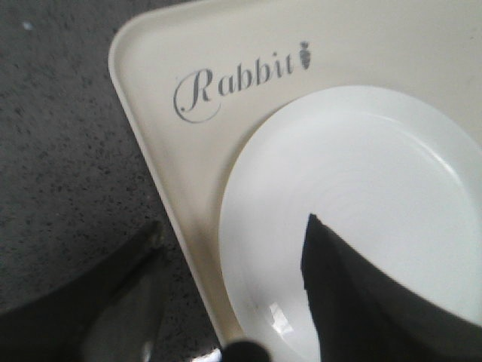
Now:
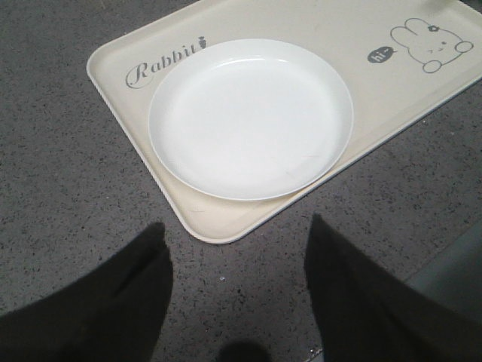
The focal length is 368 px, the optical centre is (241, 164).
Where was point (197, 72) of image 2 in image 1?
[300, 125]
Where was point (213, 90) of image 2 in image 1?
[317, 164]
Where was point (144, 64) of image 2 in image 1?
[208, 73]
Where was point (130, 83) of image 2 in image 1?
[181, 108]
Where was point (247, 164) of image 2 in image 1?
hidden
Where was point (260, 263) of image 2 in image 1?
out of view
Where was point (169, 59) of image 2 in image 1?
[249, 74]
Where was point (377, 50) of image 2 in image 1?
out of view
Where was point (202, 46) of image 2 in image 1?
[304, 63]
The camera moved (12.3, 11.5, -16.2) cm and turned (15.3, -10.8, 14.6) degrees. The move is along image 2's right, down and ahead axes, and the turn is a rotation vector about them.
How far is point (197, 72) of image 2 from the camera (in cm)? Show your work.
Match in image 1: (300, 125)
Lens distortion: small
With the camera's turn undone = (300, 125) rotated by (-15.3, 10.8, -14.6) degrees = (374, 200)
Disparity in x = 374 − 197 = 177 px
Pixels from centre = 374 − 241 = 133 px
Depth = (focal length × move right − pixels from centre × move ahead) ÷ disparity = (368 × 12.3 − 133 × (-16.2)) ÷ 177 = (4526.4 − (-2154.6)) ÷ 177 = 6681 ÷ 177 = 37.7 cm
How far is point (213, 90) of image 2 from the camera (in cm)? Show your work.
Match in image 1: (317, 164)
Lens distortion: small
With the camera's turn undone = (317, 164) rotated by (-15.3, 10.8, -14.6) degrees = (407, 236)
Disparity in x = 407 − 213 = 194 px
Pixels from centre = 407 − 241 = 166 px
Depth = (focal length × move right − pixels from centre × move ahead) ÷ disparity = (368 × 12.3 − 166 × (-16.2)) ÷ 194 = (4526.4 − (-2689.2)) ÷ 194 = 7215.6 ÷ 194 = 37.2 cm
